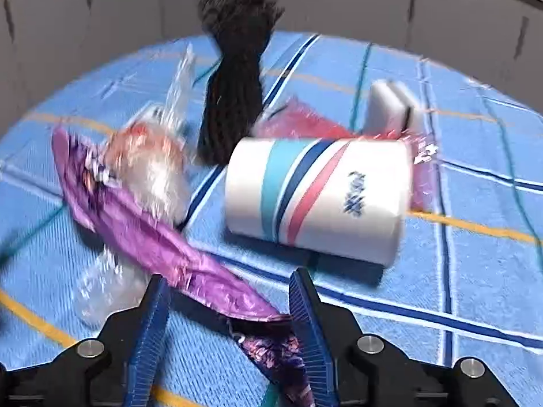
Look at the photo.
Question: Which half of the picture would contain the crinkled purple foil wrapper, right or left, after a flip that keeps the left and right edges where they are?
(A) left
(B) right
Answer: (A) left

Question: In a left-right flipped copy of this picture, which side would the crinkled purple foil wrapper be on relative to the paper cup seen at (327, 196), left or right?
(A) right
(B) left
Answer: (A) right

